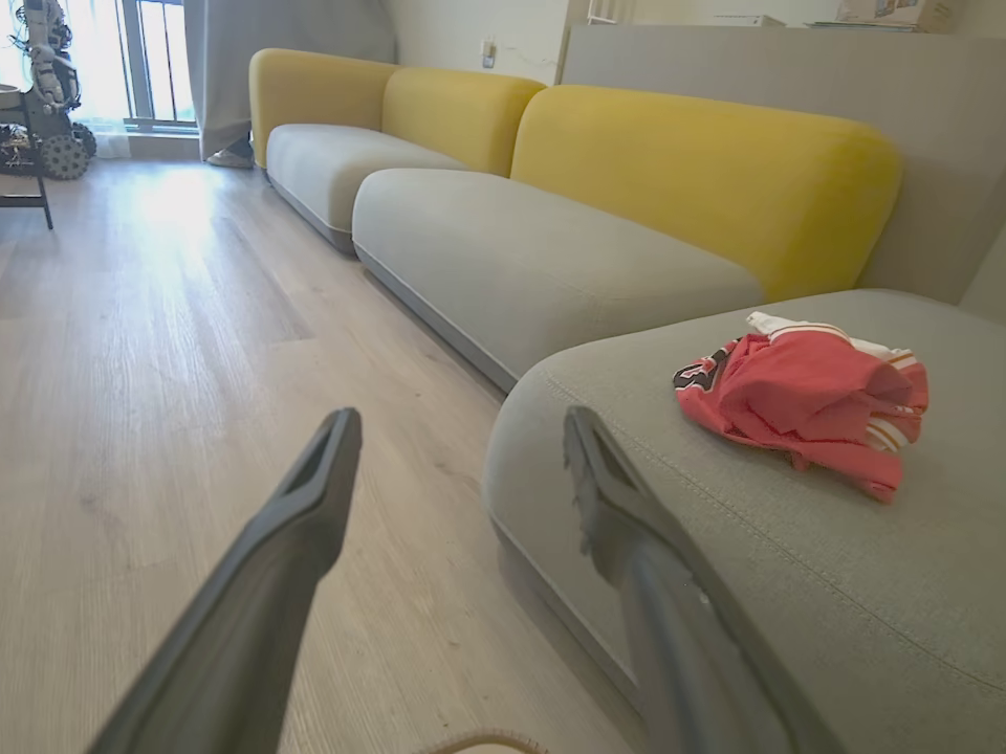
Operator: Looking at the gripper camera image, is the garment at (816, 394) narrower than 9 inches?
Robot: Yes.
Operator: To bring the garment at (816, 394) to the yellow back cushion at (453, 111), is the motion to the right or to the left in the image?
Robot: Left.
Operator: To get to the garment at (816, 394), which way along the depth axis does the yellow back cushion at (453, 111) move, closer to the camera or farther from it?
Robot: Closer.
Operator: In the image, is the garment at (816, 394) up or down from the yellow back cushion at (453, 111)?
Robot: Down.
